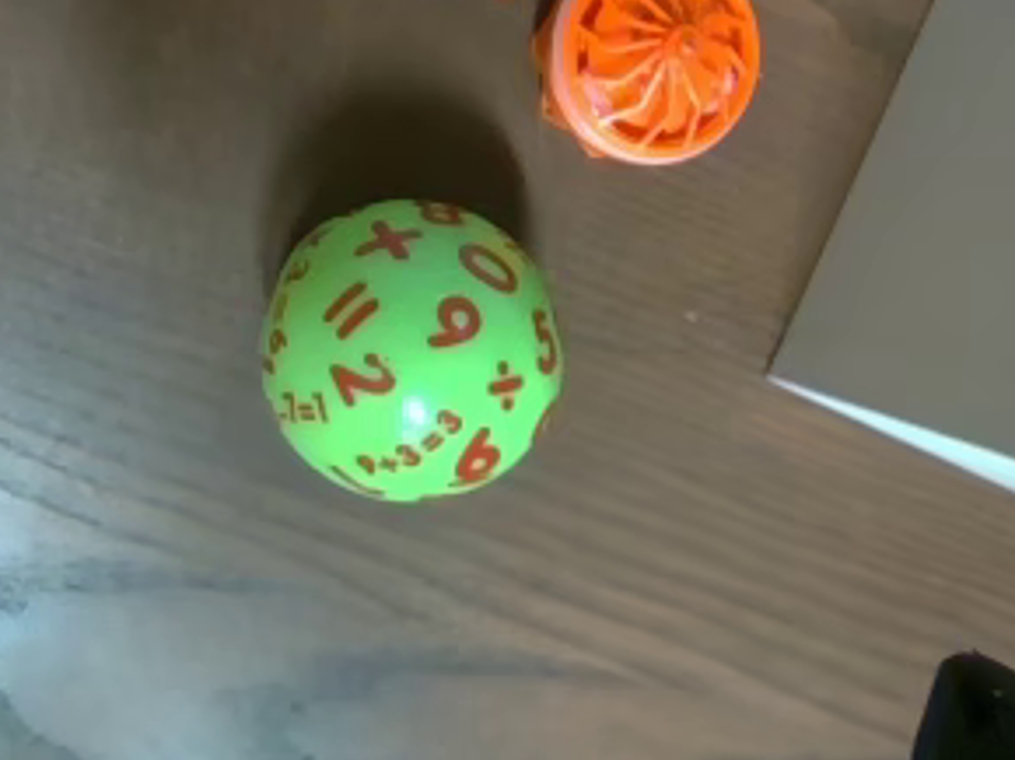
With respect to the orange disc, the green number ball is positioned to the left in the frame.
The way the green number ball must go, vertically in the frame, to land at the orange disc is up.
